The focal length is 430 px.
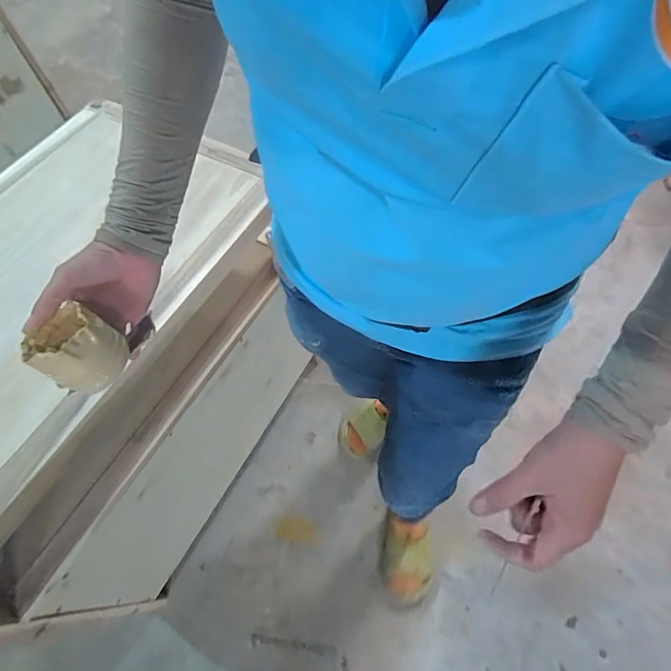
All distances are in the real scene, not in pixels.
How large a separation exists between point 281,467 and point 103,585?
52.4cm

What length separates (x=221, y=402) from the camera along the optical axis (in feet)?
2.731

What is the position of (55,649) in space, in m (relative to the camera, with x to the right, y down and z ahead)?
(-0.634, 0.708, 0.998)

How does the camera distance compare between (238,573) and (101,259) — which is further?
(238,573)

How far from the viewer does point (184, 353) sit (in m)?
0.765

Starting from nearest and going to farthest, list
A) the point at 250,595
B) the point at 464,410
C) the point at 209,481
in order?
the point at 464,410 → the point at 209,481 → the point at 250,595

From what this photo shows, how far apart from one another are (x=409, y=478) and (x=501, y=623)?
67.0 centimetres

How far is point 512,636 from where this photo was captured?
1.014 meters

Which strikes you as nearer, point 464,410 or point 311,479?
point 464,410

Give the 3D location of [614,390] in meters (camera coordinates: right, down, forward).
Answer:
(0.192, 0.037, 0.306)

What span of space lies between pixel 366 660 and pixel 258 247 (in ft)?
3.020

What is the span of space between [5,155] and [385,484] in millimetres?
1971

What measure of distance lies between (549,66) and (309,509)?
45.47 inches

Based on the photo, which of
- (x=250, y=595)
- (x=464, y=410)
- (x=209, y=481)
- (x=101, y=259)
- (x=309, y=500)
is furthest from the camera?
(x=309, y=500)

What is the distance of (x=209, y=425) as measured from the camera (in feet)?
2.726

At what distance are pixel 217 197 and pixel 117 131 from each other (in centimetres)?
31.3

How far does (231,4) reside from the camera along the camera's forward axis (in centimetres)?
19.1

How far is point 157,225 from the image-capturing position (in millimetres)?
394

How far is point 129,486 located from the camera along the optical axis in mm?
680

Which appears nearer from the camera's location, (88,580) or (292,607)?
(88,580)

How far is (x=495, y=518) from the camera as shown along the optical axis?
3.607 feet

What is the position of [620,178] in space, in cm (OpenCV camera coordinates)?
(10.7, -5.9, 16.3)

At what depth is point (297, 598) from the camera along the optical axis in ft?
3.445
